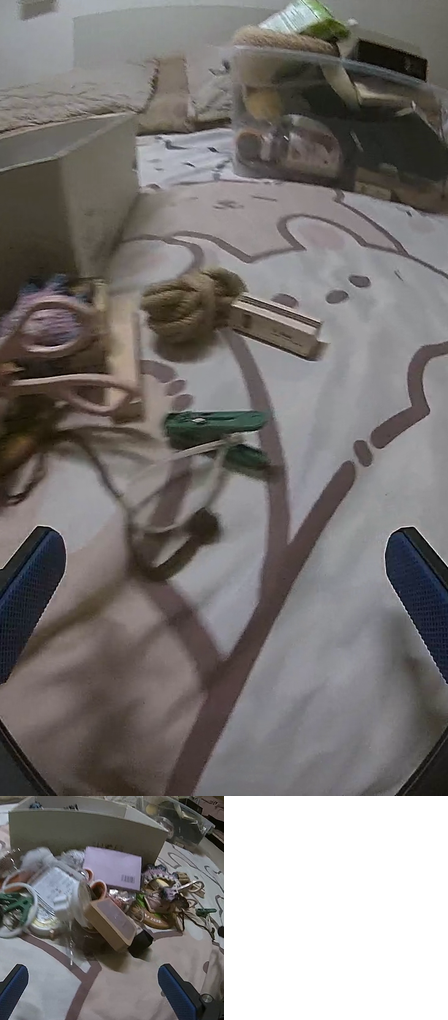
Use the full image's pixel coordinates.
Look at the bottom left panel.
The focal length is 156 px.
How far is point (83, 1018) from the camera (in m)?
0.137
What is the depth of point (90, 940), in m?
0.194
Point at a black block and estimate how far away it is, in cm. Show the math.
Pixel: (139, 941)
Endpoints: (130, 953), (149, 933)
Span in pixels = √((149 - 130)² + (953 - 933)²) = 28 px
True span ≈ 3.7 cm
Distance from the camera = focal length · true span / span in pixels = 156 · 3.7 / 28 = 20.6 cm
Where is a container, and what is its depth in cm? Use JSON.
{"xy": [85, 831], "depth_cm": 24.5}
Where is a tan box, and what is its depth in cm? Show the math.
Pixel: (110, 922)
Endpoints: (92, 901), (131, 944)
Span in pixels = √((131 - 92)² + (944 - 901)²) = 58 px
True span ≈ 6.4 cm
Distance from the camera = focal length · true span / span in pixels = 156 · 6.4 / 58 = 17.2 cm
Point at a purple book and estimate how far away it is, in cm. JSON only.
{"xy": [113, 869], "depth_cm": 24.0}
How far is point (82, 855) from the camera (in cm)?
24.7
